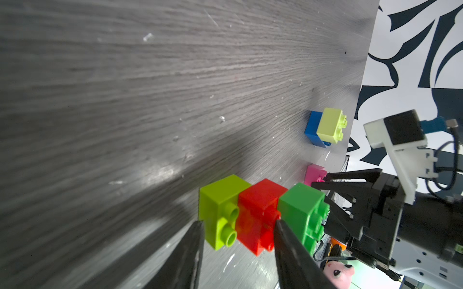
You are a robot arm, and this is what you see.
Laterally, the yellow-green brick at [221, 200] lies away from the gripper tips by 0.8 centimetres to the left.
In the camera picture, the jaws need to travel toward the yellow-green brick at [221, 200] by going up.
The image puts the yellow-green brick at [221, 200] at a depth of 8.9 centimetres.
